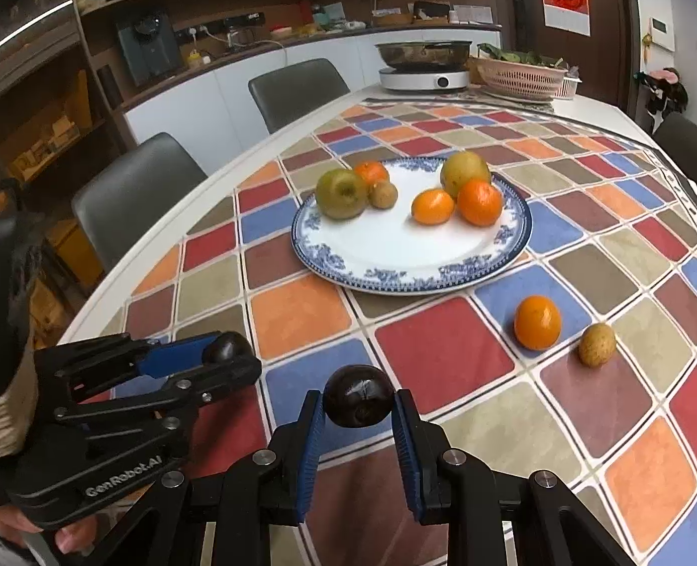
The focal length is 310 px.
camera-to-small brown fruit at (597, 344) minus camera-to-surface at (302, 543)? About 0.021m
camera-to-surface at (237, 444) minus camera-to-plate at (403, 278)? About -0.051m
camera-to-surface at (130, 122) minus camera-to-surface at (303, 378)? About 0.493m
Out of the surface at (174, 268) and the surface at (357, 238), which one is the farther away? The surface at (174, 268)
